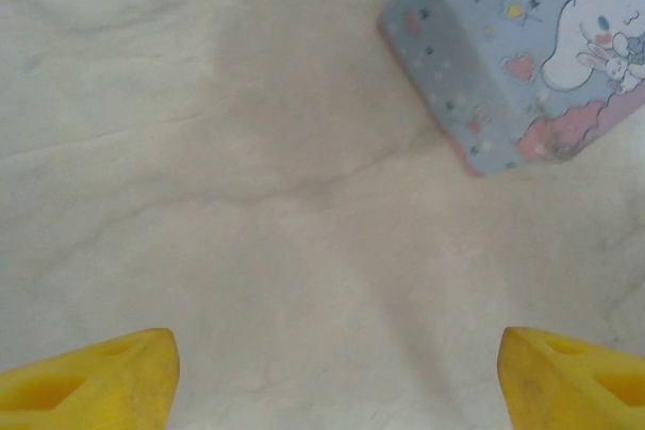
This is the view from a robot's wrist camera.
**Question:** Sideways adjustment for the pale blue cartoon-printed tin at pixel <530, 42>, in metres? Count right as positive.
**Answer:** 0.094

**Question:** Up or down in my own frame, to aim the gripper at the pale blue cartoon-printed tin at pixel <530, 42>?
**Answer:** up

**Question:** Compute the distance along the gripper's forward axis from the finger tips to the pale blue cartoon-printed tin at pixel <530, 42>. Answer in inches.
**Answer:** 5.6

